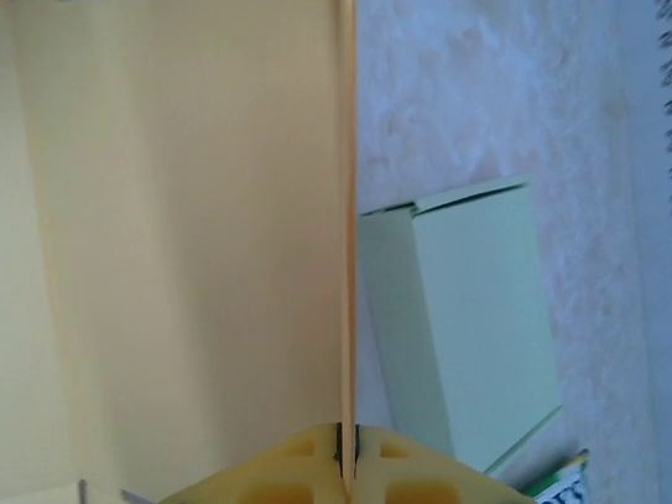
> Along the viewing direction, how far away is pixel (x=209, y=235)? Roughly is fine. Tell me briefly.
In camera coordinates, pixel (x=209, y=235) has a depth of 0.15 metres.
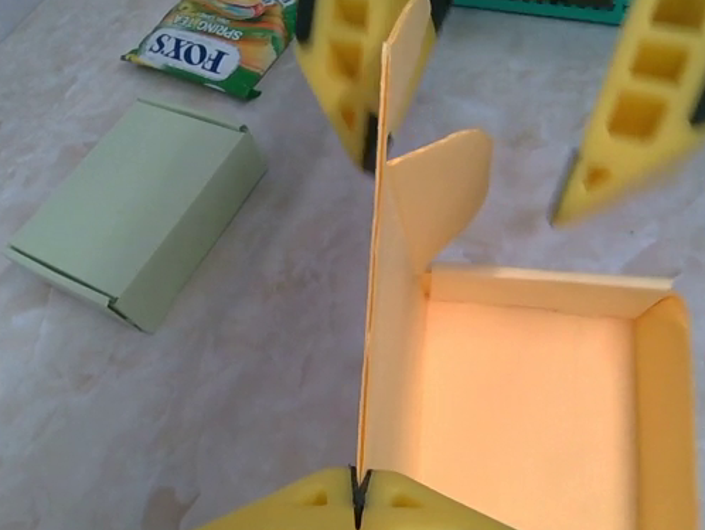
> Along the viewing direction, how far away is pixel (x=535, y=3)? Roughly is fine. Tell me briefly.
In camera coordinates, pixel (x=535, y=3) has a depth of 0.45 metres.
